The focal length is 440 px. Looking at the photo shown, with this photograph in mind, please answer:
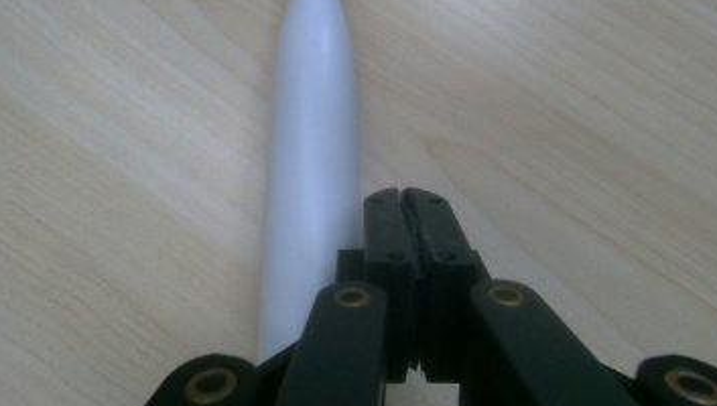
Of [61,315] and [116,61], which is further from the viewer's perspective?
[116,61]

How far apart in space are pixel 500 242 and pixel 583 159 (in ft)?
0.148

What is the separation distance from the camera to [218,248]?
0.408 ft

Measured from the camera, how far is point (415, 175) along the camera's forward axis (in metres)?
0.140

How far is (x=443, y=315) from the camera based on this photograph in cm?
7.7

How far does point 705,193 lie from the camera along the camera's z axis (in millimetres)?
153

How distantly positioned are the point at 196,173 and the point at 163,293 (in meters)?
0.035

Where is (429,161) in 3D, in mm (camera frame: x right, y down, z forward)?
(23, -13, 142)

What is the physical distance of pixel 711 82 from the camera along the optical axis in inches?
6.67

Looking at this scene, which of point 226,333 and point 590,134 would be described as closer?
point 226,333

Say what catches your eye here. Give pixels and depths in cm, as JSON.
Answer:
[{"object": "white stick", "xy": [311, 155], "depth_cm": 12.0}]

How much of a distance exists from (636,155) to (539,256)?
56 millimetres

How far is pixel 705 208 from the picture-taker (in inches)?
5.95

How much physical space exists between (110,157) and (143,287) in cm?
4.0

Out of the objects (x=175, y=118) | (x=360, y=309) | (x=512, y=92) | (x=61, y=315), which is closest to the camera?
(x=360, y=309)

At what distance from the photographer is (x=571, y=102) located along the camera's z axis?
15.7 cm

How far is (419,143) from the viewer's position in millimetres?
144

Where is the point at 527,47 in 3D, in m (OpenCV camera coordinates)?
(0.063, -0.058, 0.162)
